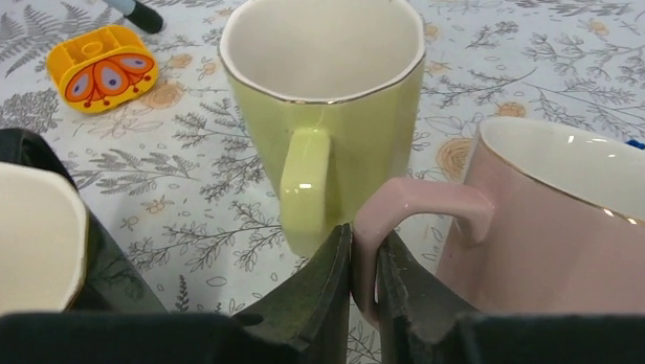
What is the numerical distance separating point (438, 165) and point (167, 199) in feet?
0.55

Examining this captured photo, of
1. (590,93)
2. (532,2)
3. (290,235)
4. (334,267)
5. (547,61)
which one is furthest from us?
(532,2)

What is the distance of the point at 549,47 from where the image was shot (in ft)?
1.11

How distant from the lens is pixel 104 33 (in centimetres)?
32.1

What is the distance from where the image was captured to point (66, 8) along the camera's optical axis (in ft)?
1.38

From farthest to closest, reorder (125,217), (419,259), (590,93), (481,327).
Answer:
(590,93), (125,217), (419,259), (481,327)

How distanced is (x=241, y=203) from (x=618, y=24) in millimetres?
333

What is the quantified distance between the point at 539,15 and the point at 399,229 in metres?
0.24

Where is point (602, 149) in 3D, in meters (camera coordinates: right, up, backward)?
(0.106, 0.012, -0.161)

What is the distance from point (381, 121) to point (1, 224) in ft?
0.43

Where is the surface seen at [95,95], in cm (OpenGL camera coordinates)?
(-15.1, 5.8, -31.7)

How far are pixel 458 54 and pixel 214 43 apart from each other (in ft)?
0.64

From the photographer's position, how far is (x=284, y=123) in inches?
6.67

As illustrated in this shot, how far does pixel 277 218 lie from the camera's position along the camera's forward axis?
26.5 centimetres

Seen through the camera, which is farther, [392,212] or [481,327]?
[392,212]

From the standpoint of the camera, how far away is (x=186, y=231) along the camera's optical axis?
26.5 centimetres

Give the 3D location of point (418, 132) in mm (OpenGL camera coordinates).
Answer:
(64, 33, -296)

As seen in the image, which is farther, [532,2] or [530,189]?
[532,2]

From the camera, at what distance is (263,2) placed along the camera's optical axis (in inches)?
7.87

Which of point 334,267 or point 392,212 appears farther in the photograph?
point 392,212

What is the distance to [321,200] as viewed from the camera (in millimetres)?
153

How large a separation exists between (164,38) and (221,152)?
0.14 meters

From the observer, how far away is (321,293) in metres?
0.09
